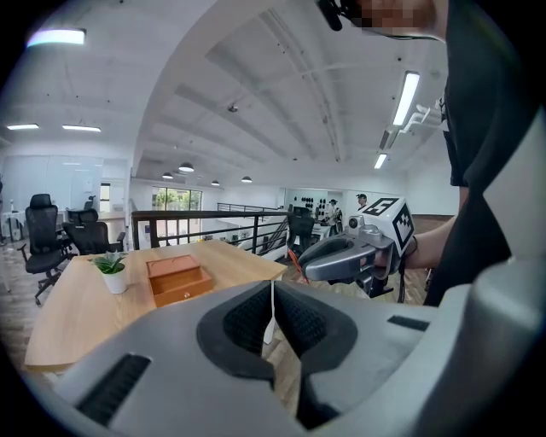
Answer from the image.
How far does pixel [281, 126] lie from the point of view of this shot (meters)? 3.460 m.
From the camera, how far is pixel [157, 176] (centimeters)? 492.9 cm.
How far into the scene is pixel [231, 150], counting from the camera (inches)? 197.2 in.
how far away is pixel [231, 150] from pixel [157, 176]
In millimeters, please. 4000 mm.
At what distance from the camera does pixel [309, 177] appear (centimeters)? 566.2 cm.
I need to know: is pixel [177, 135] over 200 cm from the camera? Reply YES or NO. YES.
